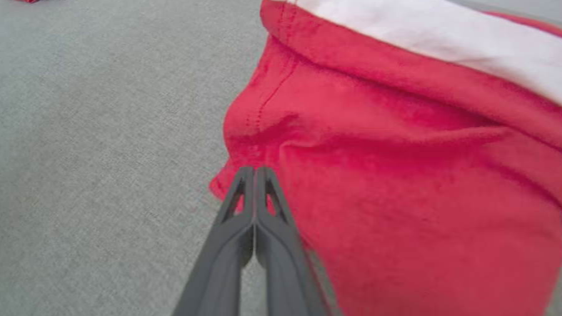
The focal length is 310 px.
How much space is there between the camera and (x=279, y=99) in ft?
0.459

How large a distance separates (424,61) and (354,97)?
0.103 ft

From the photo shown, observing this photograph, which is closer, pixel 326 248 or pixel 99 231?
pixel 326 248

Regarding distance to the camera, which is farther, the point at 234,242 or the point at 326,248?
the point at 326,248

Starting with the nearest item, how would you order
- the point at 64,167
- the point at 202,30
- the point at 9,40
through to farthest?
the point at 64,167 → the point at 202,30 → the point at 9,40

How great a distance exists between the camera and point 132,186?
0.184m

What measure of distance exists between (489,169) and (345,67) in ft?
0.222

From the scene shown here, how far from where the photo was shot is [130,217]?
175 millimetres

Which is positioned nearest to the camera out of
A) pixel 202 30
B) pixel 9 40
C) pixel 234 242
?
pixel 234 242

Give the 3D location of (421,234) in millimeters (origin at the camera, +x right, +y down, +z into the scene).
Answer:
(51, 28, 118)

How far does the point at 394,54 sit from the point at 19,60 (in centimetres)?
32.9

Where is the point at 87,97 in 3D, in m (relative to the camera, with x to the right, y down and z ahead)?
(-0.150, -0.047, 0.227)

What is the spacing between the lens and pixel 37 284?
0.160 metres

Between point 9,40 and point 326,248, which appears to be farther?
point 9,40

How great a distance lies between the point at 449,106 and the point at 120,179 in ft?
0.595

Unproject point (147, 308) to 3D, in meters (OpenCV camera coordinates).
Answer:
(-0.064, 0.072, 0.150)

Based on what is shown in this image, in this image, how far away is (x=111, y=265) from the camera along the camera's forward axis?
162 millimetres

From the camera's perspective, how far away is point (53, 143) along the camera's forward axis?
20.7 cm

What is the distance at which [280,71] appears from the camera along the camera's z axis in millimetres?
150

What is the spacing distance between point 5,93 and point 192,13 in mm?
178

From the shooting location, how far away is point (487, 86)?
123 mm

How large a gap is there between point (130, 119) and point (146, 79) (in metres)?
0.039

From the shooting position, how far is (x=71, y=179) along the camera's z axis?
19.1cm
